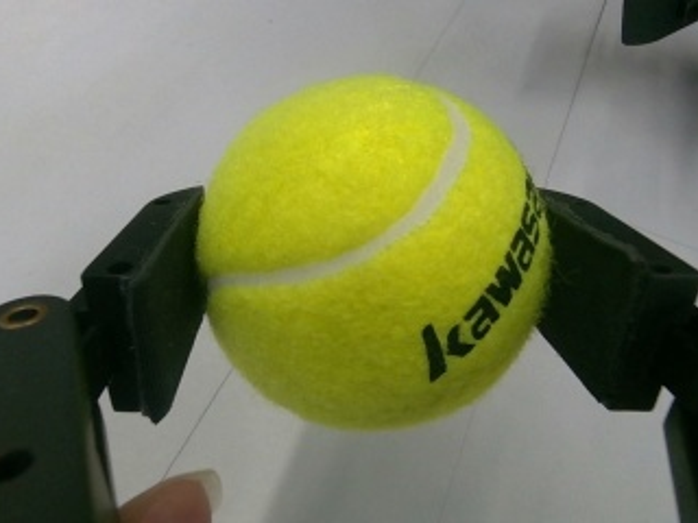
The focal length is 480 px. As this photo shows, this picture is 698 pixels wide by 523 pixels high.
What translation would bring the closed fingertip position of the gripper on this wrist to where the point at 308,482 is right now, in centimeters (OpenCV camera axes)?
(-1.5, 8.2, 5.7)

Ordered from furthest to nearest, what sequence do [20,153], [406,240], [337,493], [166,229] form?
[20,153] > [337,493] > [166,229] > [406,240]

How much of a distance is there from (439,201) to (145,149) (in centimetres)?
22.3

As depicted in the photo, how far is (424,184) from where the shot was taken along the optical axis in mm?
61

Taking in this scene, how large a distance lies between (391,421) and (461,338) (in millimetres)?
17

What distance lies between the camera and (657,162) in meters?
0.272

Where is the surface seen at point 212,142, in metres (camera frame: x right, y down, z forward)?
(-0.073, -0.063, 0.250)

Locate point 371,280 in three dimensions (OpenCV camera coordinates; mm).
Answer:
(3, 2, 60)

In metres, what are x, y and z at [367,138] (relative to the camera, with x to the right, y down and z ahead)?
(0.002, -0.016, 0.063)

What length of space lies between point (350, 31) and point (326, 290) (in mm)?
302

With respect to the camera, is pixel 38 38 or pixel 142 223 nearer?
pixel 142 223

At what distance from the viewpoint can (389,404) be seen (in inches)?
2.64

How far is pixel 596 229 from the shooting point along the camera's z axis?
82 millimetres

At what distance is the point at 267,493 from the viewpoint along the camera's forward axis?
16.1 cm

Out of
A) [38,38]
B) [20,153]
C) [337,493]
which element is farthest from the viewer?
[38,38]

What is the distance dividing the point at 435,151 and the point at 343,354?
3.0 cm

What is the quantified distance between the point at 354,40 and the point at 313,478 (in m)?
0.268

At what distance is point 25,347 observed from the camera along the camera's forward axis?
2.49 inches

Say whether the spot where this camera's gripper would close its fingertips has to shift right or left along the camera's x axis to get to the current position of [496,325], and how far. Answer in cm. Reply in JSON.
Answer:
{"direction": "right", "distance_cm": 1.9}

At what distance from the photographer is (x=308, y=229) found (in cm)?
6.1

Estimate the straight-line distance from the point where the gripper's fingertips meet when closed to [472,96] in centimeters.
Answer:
21.9

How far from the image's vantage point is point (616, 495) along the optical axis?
0.172 m

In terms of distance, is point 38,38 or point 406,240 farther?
point 38,38

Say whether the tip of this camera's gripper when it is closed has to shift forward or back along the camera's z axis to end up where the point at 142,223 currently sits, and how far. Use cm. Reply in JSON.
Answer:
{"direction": "back", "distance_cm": 2.2}

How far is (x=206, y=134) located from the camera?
0.831 ft

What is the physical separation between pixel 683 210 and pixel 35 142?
341mm
